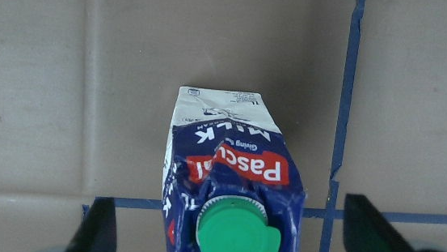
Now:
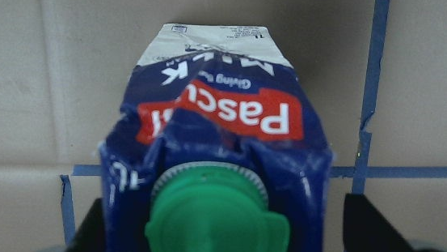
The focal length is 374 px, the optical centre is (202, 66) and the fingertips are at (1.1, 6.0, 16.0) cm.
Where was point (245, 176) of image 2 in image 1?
[255, 205]
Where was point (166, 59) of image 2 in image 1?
[194, 122]
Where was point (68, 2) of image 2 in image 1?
[106, 64]
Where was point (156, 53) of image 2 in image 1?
[183, 115]
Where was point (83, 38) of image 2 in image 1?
[115, 93]
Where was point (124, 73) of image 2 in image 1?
[146, 123]
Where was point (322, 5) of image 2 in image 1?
[303, 80]
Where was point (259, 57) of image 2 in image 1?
[258, 125]
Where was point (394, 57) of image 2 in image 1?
[356, 123]
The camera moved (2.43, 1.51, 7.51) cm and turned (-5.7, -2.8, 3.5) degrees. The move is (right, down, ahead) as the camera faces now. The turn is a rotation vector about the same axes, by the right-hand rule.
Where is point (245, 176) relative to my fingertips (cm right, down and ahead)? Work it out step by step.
In image 1: (255, 205)
Lens distortion: small
With the camera's turn undone = (255, 205) rotated by (5.7, 2.8, -3.5) degrees = (279, 161)
Parallax in x = 279 - 245 = 34 px
Pixels from centre = 279 - 202 = 77 px
Depth = (focal length * move right - pixels from centre * move ahead) / parallax = (374 * 2.43 - 77 * 7.51) / 34 = (908.82 - 578.27) / 34 = 330.55 / 34 = 9.7 cm
Right of the camera = (x - centre x) * depth / focal length = (245 - 202) * 9.7 / 374 = 1.1 cm
Down from the camera = (y - centre y) * depth / focal length = (176 - 66) * 9.7 / 374 = 2.9 cm
Offset = (right, down, depth) - fingertips = (1.1, 2.9, 9.7) - (1.1, 6.0, 16.0) = (0.0, -3.1, -6.3) cm
Between the fingers? no
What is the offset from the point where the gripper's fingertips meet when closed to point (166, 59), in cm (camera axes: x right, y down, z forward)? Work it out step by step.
In image 1: (194, 122)
Lens distortion: small
With the camera's turn undone = (194, 122) rotated by (5.7, 2.8, -3.5) degrees = (215, 84)
Parallax in x = 215 - 166 = 49 px
Pixels from centre = 215 - 202 = 13 px
Depth = (focal length * move right - pixels from centre * move ahead) / parallax = (374 * 2.43 - 13 * 7.51) / 49 = (908.82 - 97.63) / 49 = 811.19 / 49 = 16.6 cm
Right of the camera = (x - centre x) * depth / focal length = (166 - 202) * 16.6 / 374 = -1.6 cm
Down from the camera = (y - centre y) * depth / focal length = (59 - 66) * 16.6 / 374 = -0.3 cm
Offset = (right, down, depth) - fingertips = (-1.6, -0.3, 16.6) - (1.1, 6.0, 16.0) = (-2.7, -6.3, 0.6) cm
Between the fingers? no
